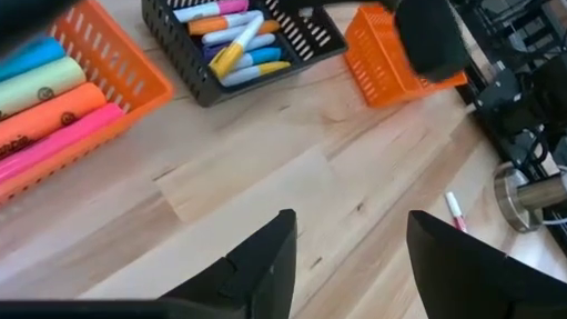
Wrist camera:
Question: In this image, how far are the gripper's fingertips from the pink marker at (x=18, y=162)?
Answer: 18.4 centimeters

